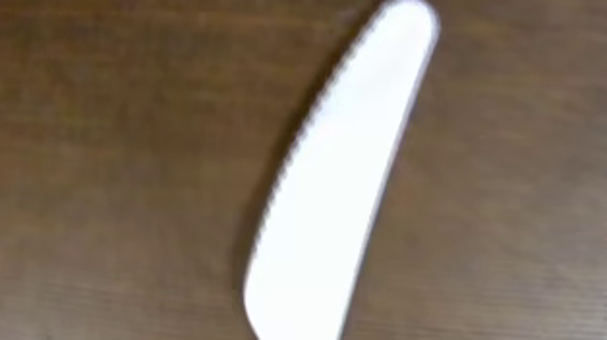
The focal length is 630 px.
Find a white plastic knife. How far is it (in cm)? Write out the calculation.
Location: (337, 167)
Endpoints: (247, 272), (348, 299)
Span in pixels = √((348 − 247)² + (299 − 272)²) = 105 px
True span ≈ 2.3 cm
Distance from the camera = focal length × true span ÷ span in pixels = 630 × 2.3 ÷ 105 = 13.8 cm
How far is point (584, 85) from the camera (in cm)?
12.2
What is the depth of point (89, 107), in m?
0.132
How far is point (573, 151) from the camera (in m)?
0.126
